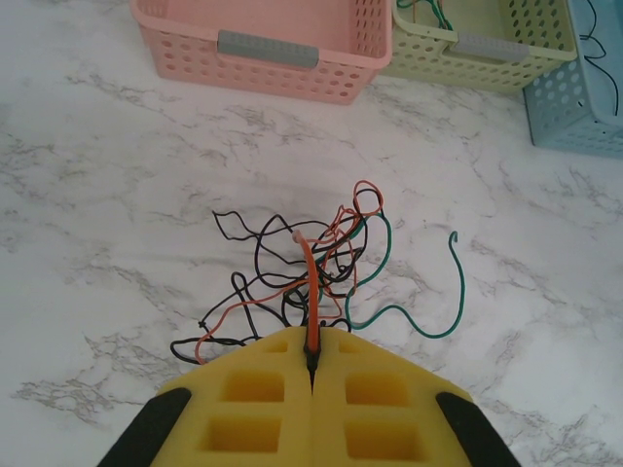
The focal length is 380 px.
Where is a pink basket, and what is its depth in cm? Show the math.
Location: (304, 49)
Edge pixels: (151, 52), (390, 52)
Apparent size = 390 - 151 = 239 px
Physical size: about 20.2 cm
Distance = focal length * physical size / apparent size = 380 * 20.2 / 239 = 32.1 cm
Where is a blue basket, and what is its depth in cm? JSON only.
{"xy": [569, 101], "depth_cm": 39.2}
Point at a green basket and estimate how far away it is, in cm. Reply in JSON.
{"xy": [504, 43], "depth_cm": 35.9}
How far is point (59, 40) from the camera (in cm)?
34.2
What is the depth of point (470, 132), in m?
0.430
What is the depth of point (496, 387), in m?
0.358
